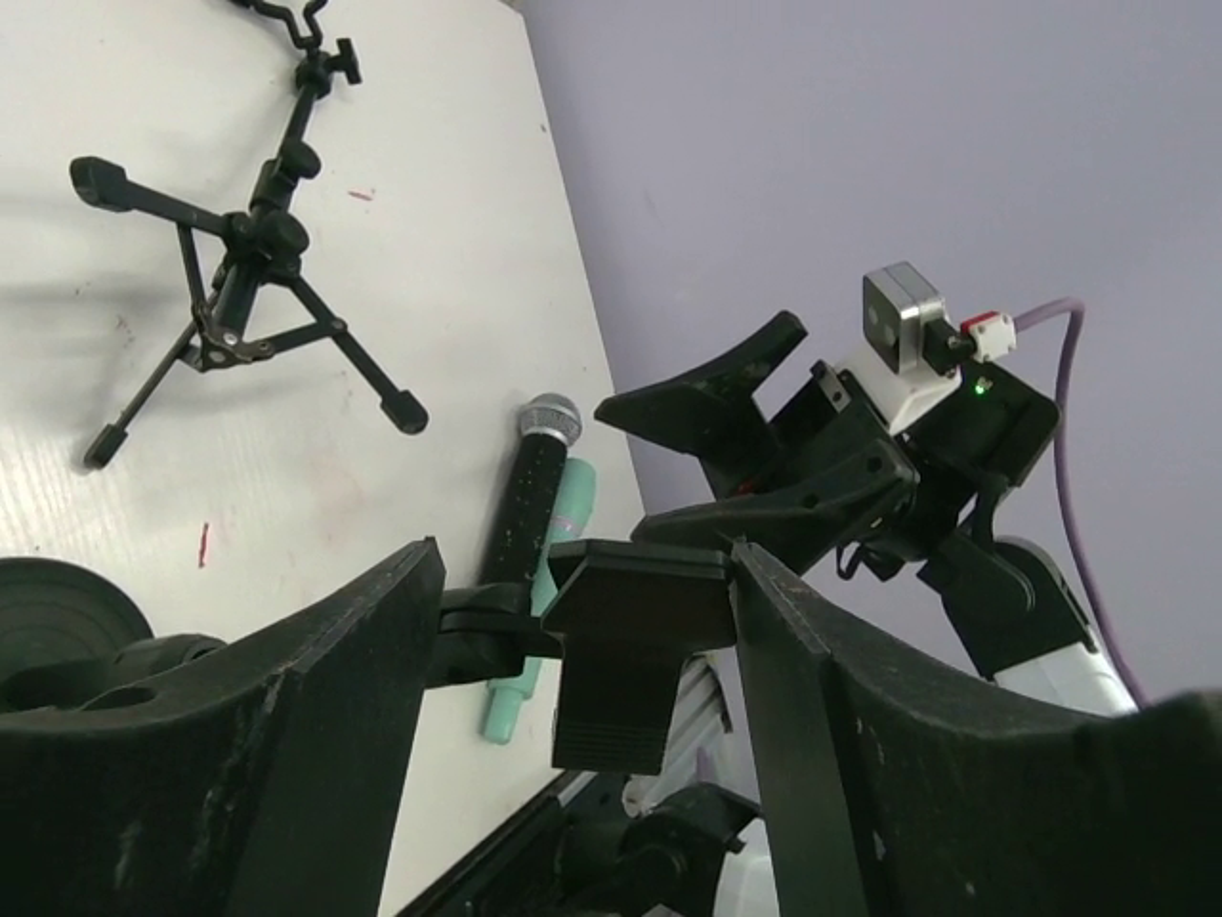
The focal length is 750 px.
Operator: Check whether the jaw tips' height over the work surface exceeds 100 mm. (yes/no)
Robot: Yes.
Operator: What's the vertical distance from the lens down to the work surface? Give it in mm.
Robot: The camera is at 387 mm.
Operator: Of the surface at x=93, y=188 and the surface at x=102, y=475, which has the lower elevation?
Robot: The surface at x=102, y=475 is lower.
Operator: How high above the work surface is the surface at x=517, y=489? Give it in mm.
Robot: It's 24 mm up.
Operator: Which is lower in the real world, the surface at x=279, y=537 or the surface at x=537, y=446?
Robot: The surface at x=279, y=537 is lower.
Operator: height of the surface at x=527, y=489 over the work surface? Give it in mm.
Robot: It's 29 mm up.
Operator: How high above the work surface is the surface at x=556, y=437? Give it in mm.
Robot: Its height is 39 mm.
